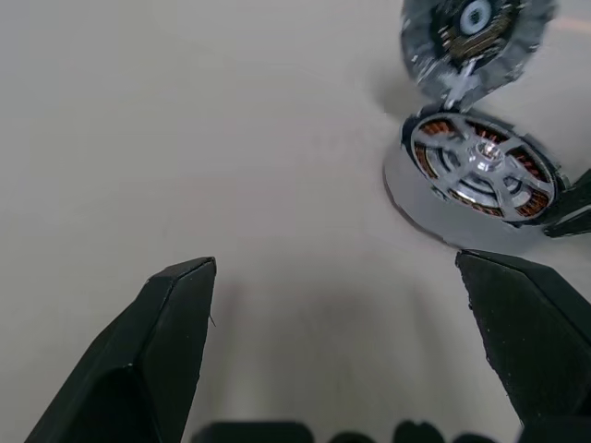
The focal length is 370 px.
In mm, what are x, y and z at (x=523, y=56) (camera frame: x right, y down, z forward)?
(113, -84, 178)

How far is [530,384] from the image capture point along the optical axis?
0.07m

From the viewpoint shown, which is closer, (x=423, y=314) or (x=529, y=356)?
(x=529, y=356)

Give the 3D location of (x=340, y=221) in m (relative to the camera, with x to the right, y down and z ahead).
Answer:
(0.020, -0.001, 0.168)

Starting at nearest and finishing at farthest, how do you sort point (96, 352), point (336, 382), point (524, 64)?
1. point (96, 352)
2. point (336, 382)
3. point (524, 64)

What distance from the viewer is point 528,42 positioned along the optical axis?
17.4 centimetres

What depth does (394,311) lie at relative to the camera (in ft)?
0.47

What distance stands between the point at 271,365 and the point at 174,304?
61mm

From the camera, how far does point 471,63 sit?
0.588 ft

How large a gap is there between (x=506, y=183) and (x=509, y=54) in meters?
0.07

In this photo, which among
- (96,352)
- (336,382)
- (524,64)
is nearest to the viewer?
(96,352)

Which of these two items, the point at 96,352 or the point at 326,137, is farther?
the point at 326,137

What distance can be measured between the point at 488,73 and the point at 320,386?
0.556 ft

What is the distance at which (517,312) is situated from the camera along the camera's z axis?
0.253ft

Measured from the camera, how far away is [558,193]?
0.540 feet

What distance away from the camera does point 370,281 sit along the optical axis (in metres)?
0.15

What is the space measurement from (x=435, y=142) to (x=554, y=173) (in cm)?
5.9

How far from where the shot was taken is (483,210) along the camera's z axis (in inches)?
6.08

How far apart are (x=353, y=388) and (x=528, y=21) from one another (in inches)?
7.14

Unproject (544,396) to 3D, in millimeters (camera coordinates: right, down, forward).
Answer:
(47, 33, 68)

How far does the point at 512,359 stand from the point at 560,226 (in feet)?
0.38

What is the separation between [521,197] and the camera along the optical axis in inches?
6.42

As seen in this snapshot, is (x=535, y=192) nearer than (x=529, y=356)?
No
